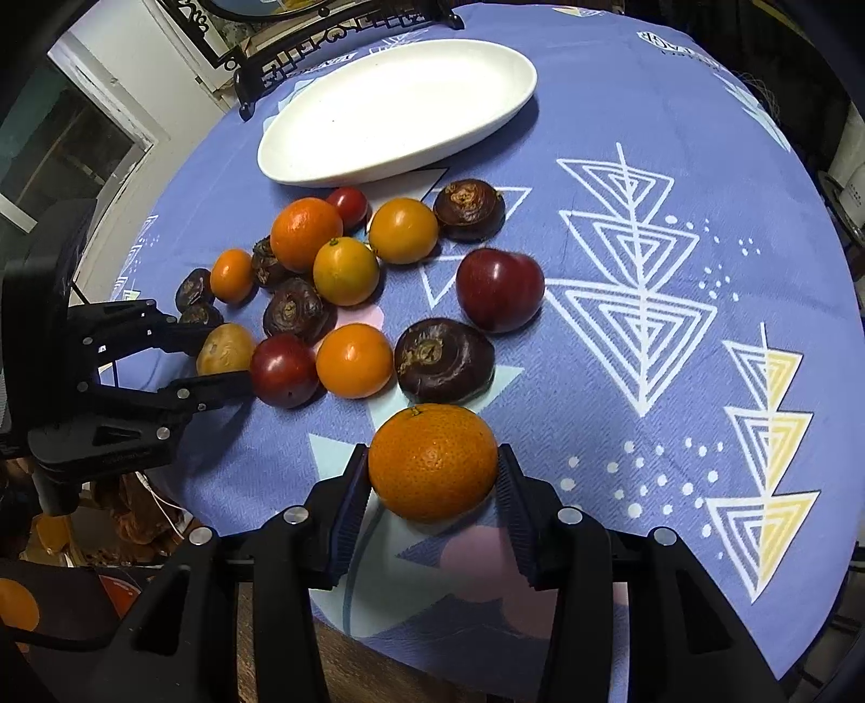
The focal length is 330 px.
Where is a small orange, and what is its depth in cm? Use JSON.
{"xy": [433, 457], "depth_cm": 9.7}
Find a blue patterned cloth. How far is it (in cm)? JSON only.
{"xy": [683, 384], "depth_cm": 12.8}
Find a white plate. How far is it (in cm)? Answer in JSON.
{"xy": [410, 106], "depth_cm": 23.3}
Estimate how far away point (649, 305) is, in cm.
14.3
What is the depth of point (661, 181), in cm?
16.0
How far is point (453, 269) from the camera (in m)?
0.18
